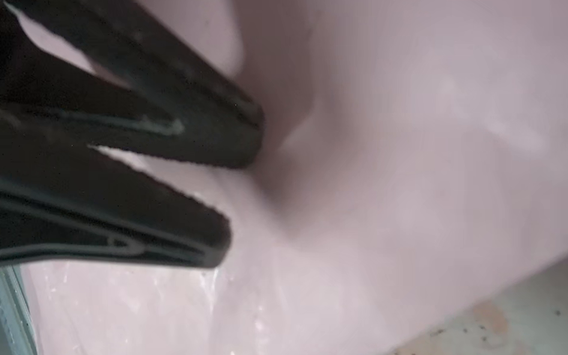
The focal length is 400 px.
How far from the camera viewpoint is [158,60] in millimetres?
59

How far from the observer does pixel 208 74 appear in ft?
0.205

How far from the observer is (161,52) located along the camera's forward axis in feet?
0.194

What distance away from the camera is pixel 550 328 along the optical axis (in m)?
0.119

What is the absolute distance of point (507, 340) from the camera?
0.125 m

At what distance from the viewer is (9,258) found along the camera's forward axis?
66 millimetres

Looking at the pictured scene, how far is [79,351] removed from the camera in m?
0.114

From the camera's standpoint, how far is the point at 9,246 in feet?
0.215
